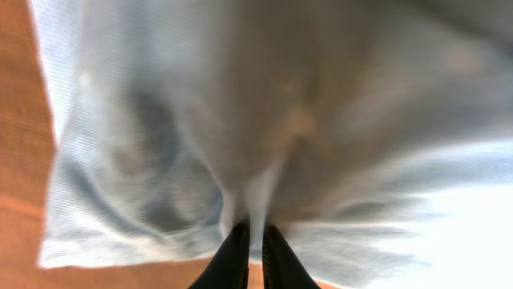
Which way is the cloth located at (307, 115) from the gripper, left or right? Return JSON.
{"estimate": "right"}
